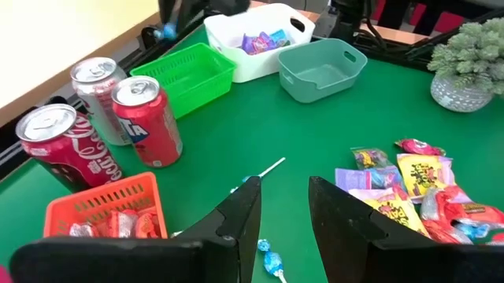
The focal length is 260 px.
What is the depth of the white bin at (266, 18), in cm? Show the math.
True span ≈ 19.8 cm
Edges: (219, 51), (314, 28)
Apparent span = √((314 - 219)² + (51 - 28)²) = 98 px
Distance = focal length · true span / apparent span = 260 · 19.8 / 98 = 52.5 cm
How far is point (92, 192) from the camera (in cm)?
28.7
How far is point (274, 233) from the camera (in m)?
0.32
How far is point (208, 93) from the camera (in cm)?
44.6
